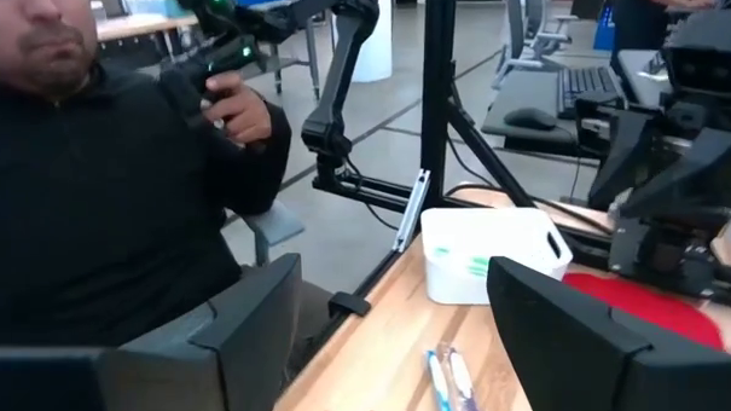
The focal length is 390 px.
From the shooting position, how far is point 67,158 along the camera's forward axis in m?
0.51

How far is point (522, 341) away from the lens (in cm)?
8.8

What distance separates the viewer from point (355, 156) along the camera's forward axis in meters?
2.94

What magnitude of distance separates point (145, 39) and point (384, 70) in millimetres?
2518

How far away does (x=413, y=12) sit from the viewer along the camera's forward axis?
5.67 m

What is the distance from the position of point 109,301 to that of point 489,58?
4.83m

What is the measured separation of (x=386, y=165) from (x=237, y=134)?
2314mm

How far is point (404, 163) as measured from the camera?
109.08 inches

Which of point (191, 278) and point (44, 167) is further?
point (191, 278)

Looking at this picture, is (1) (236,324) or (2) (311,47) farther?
(2) (311,47)

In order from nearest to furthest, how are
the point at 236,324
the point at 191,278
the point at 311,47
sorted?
the point at 236,324 → the point at 191,278 → the point at 311,47

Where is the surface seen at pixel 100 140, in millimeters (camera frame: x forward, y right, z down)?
(536, -368, -90)

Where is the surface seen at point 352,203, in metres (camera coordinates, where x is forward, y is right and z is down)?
(2.363, -0.082, -0.011)

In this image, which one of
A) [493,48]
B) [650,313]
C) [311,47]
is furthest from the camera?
[493,48]

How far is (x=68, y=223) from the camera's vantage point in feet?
1.71

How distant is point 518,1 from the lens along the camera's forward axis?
122.27 inches

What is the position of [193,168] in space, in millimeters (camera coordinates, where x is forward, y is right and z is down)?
(659, -291, -62)

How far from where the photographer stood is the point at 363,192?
2.725 ft

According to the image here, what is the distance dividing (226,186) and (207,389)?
0.70 meters

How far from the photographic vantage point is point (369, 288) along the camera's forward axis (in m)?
0.60

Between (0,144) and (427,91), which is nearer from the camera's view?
(0,144)

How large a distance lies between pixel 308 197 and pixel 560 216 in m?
1.86

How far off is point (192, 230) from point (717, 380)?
725mm
